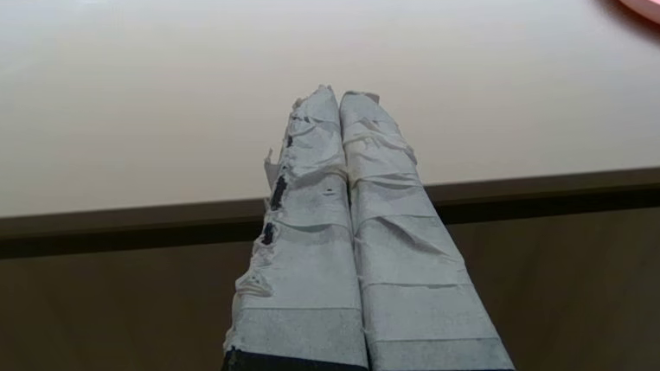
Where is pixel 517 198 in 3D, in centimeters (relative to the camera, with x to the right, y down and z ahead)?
(11.3, 0.7, 35.1)

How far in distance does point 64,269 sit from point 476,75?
30.4cm

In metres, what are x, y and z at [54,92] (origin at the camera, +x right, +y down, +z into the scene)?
(-0.194, -0.065, 0.378)

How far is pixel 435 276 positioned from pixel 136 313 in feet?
1.060

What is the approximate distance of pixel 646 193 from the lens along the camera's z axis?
0.369 metres

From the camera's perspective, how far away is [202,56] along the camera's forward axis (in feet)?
1.358

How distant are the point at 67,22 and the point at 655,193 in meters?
0.448

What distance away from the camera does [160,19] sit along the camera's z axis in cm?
44.6

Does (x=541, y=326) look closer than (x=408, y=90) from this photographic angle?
No

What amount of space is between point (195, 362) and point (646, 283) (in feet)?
1.126

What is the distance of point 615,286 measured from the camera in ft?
1.429

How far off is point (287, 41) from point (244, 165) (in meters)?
0.138

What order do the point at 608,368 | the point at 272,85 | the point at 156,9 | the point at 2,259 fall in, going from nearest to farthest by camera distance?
the point at 2,259, the point at 272,85, the point at 156,9, the point at 608,368

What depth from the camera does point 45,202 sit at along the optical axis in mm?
310

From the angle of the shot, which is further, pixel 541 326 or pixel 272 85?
pixel 541 326

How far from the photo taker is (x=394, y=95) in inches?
15.35

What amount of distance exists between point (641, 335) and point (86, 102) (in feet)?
1.599

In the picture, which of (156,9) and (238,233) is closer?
(238,233)

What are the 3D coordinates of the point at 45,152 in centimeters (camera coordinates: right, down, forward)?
(-17.8, -2.0, 33.8)

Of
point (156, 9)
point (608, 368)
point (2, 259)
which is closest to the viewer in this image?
point (2, 259)

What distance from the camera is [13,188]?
31.6 centimetres

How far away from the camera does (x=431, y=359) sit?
8.0cm

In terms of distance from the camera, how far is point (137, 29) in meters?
0.435
